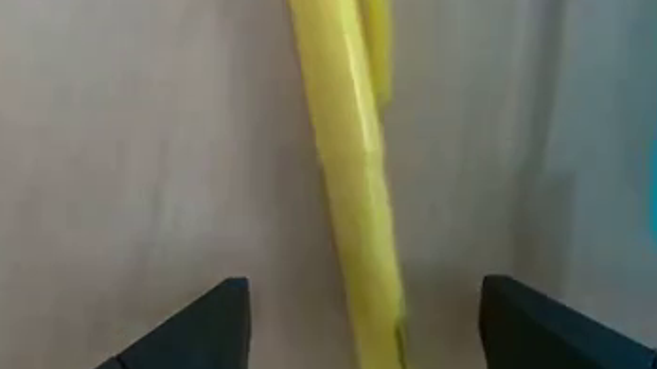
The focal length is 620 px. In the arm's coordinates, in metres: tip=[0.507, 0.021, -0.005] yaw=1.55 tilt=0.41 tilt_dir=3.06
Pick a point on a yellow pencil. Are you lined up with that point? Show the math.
Yellow pencil: pixel (353, 192)
Spot straight below the gripper: (380, 312)
Gap right in the picture: about -0.005 m
Gap up in the picture: about 0.021 m
Picture right, in the arm's axes = (cos(yaw), sin(yaw)) = (cos(1.55), sin(1.55)) = (0.021, 1.000)
Picture up, in the arm's axes = (-sin(yaw), cos(yaw)) = (-1.000, 0.021)
Move = gap right * picture right + gap up * picture up = -0.005 * (0.021, 1.000) + 0.021 * (-1.000, 0.021) = (-0.021, -0.005) m
Goal = tip + move = (0.507, 0.021) + (-0.021, -0.005) = (0.486, 0.016) m
Length of the move = sqrt((-0.021)^2 + (-0.005)^2) = 0.022 m
Lined up (within 0.02 m)? 0.022 >= 0.02, so no
